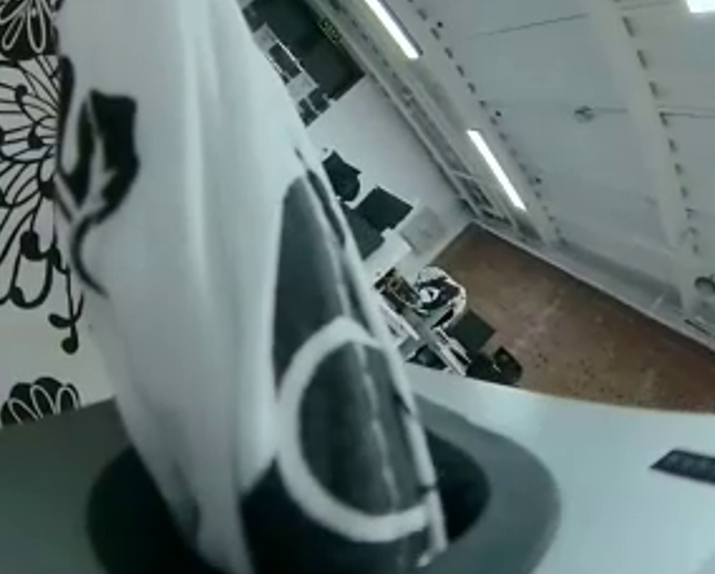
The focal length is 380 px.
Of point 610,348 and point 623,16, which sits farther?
point 610,348

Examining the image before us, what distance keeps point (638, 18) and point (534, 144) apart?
79.94 inches

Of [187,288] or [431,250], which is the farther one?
[431,250]

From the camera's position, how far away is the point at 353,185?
2.128 m

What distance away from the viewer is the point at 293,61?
3.976 m

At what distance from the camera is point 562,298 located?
4451 mm

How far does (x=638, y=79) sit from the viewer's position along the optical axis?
1833 mm

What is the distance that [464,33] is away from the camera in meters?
2.802

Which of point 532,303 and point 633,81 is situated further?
point 532,303

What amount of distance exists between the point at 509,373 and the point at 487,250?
274.0 cm

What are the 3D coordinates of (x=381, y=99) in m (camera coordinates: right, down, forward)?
(0.359, -2.389, 4.499)

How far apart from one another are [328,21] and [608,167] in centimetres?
351.8

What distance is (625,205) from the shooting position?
313.2 centimetres

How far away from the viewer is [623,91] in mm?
1919

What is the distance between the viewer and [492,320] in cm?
490.5

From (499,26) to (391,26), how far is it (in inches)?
36.77

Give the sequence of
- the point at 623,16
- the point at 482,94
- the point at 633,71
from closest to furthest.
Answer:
the point at 623,16
the point at 633,71
the point at 482,94

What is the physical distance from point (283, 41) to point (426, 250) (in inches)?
143.70

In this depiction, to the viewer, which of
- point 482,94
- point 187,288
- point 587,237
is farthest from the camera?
point 587,237

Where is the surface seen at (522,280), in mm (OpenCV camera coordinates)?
(2127, -7, 4920)

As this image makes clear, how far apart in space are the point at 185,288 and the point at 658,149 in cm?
308.6

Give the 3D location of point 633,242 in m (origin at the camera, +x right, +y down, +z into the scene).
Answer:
(2.779, -0.271, 3.512)

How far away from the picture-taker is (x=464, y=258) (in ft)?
18.883
